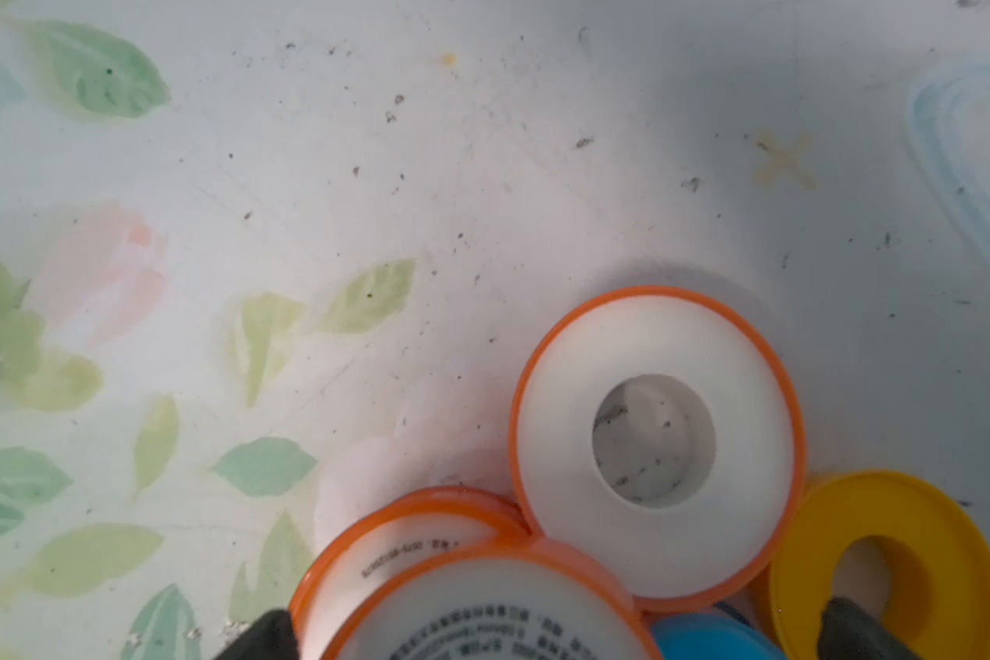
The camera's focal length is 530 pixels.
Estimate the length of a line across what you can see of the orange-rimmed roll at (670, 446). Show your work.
Real span ~ 7.4 cm
Endpoints: (536, 350), (784, 529)
Span in the image = sqrt((784 - 536)**2 + (529 - 350)**2) = 306 px
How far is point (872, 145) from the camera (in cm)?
17.2
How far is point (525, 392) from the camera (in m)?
0.136
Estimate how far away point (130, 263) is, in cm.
16.1
